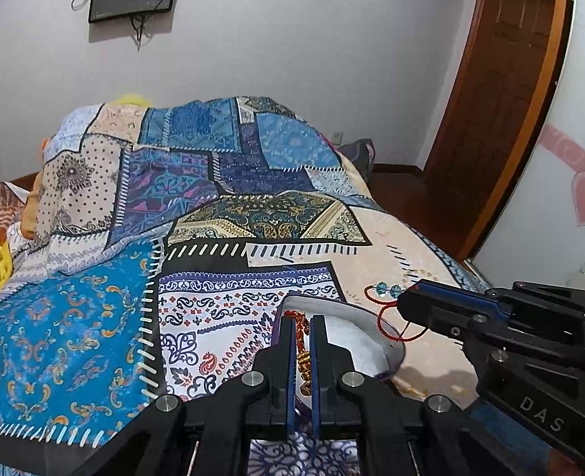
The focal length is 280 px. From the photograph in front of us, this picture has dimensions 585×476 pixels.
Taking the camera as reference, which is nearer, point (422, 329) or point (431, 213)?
point (422, 329)

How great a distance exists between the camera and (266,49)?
1172 mm

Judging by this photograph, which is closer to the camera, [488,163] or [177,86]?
[177,86]

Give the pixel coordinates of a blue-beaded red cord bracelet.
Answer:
(387,311)

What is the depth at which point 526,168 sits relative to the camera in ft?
2.630

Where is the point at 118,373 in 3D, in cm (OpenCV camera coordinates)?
(-13.0, 9.6, 15.6)

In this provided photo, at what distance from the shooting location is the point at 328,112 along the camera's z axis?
155.9 centimetres

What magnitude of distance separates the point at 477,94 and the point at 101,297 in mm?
2148

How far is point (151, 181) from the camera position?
47.4 cm

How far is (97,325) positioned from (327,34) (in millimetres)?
1597

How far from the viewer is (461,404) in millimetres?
166

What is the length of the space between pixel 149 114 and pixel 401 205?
1559mm

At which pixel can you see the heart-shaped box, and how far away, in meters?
(375, 347), 0.192 meters

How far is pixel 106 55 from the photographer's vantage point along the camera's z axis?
33.90 inches

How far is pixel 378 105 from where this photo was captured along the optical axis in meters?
1.633

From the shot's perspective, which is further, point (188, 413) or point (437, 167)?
point (437, 167)

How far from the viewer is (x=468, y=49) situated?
136.5 centimetres

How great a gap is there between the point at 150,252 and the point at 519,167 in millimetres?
1226

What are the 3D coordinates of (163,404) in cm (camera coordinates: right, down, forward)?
(-3.7, 4.6, 6.2)
